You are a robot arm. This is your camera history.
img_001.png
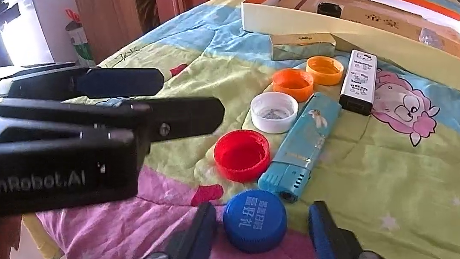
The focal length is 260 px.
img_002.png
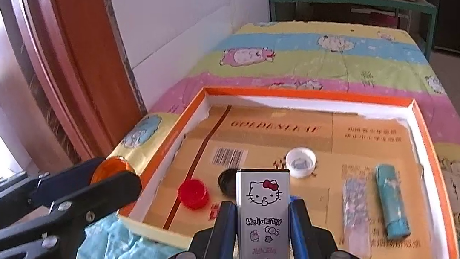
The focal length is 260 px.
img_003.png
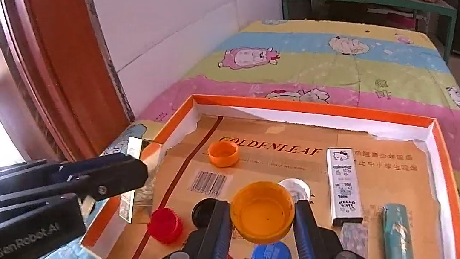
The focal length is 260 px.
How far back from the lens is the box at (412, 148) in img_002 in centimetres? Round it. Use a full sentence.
The box at (412, 148) in img_002 sits 28 cm from the camera.
